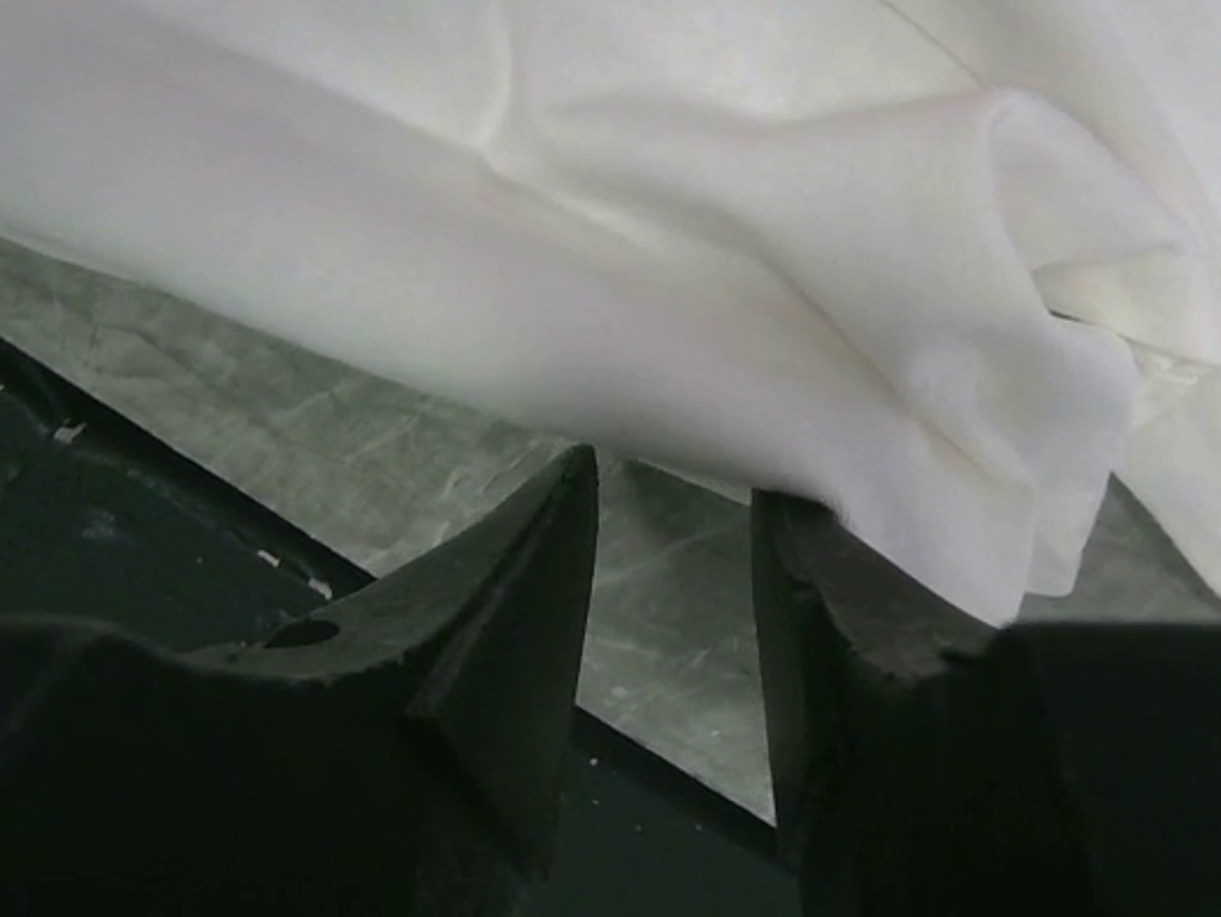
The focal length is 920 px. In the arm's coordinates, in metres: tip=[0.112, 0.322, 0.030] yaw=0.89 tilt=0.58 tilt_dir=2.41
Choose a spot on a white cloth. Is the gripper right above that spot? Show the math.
White cloth: pixel (702, 140)
Where the gripper would land: (670, 471)
Offset right in the picture ≈ 0.005 m
Offset up in the picture ≈ 0.052 m
Picture right, in the arm's axes = (cos(yaw), sin(yaw)) = (cos(0.89), sin(0.89)) = (0.629, 0.777)
Picture up, in the arm's axes = (-sin(yaw), cos(yaw)) = (-0.777, 0.629)
Move = offset right × picture right + offset up × picture up = 0.005 × (0.629, 0.777) + 0.052 × (-0.777, 0.629) = (-0.037, 0.037) m
New position = tip + move = (0.112, 0.322) + (-0.037, 0.037) = (0.075, 0.359) m
Distance to move = √((-0.037)² + 0.037²) = 0.052 m
Lined up (within 0.02 m)? 0.052 ≥ 0.02, so no
